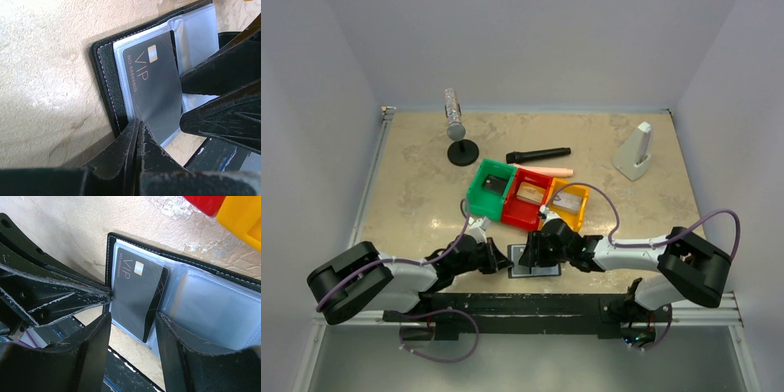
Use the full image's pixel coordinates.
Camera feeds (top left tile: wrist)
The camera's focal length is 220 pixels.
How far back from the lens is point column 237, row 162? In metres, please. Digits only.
0.329
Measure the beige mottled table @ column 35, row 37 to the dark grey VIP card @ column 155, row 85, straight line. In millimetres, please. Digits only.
87
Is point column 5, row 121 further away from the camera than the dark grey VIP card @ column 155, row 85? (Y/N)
N
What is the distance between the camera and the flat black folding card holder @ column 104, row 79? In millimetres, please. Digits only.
130
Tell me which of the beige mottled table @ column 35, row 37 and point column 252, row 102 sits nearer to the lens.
beige mottled table @ column 35, row 37
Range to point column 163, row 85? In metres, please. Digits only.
0.167
